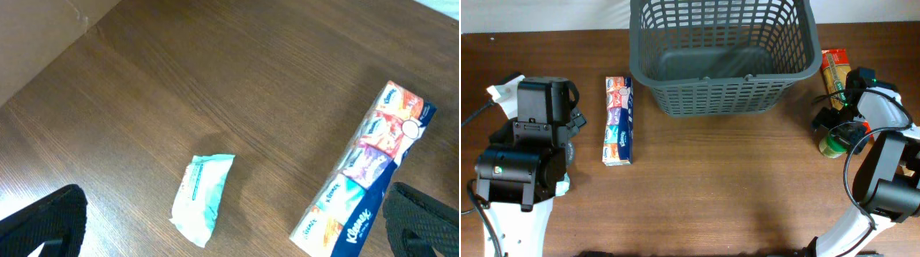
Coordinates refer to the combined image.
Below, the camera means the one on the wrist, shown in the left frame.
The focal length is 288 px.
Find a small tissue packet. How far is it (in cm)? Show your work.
Pixel: (201, 200)
Edges: (187, 239), (211, 155)
Apparent size = √((211 - 187)² + (239 - 155)²) = 87 px
Real size ≈ 11.4 cm
Depth = focal length · real size / apparent size = 288 · 11.4 / 87 = 37.7 cm
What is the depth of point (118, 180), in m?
0.449
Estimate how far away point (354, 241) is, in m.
0.341
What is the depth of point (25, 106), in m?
0.517
